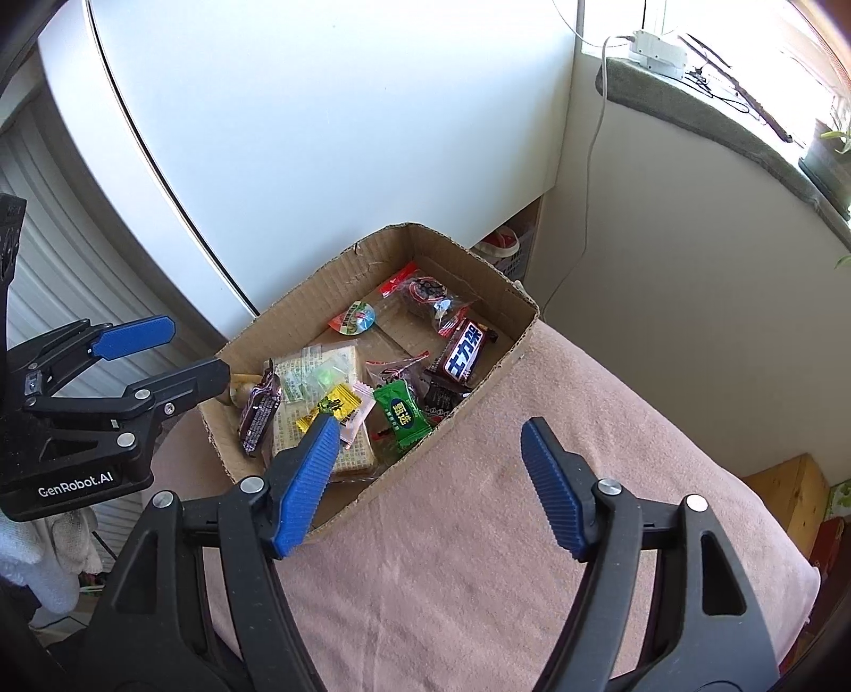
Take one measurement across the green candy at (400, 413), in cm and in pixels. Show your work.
Physical size ≈ 2.4 cm
Opposite edges: (387, 420), (416, 405)
Apparent size = √((416 - 387)² + (420 - 405)²) = 33 px
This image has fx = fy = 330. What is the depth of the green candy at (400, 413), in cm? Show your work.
Depth = focal length · physical size / apparent size = 330 · 2.4 / 33 = 24.0 cm
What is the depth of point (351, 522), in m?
0.233
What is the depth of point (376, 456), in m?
0.244
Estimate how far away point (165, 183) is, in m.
0.165
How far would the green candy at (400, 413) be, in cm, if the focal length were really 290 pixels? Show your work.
Depth = focal length · physical size / apparent size = 290 · 2.4 / 33 = 21.1 cm
